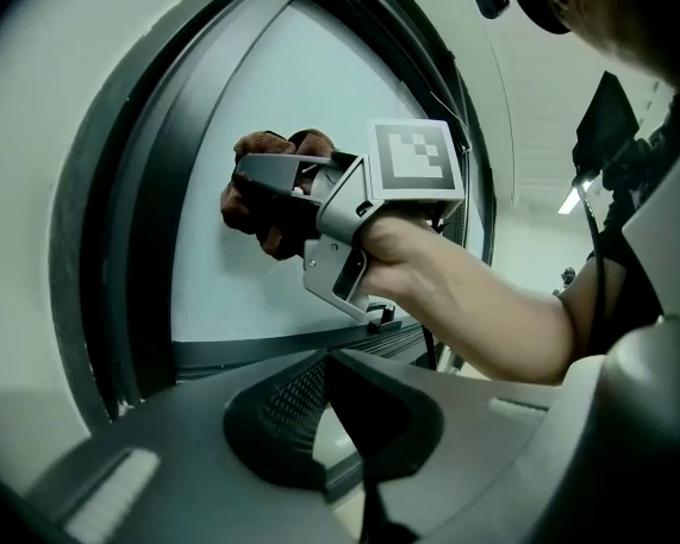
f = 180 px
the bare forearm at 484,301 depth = 0.12m
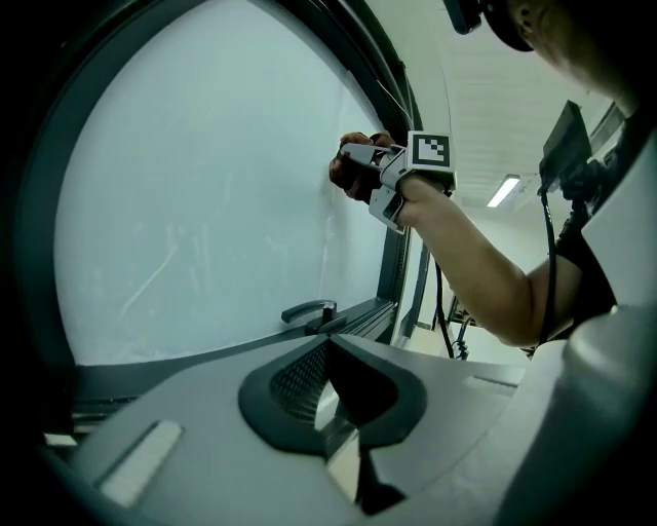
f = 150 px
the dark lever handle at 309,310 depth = 0.25m
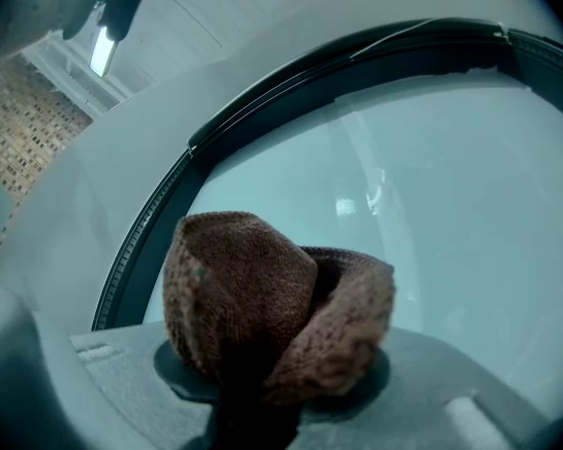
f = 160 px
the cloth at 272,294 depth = 0.08m
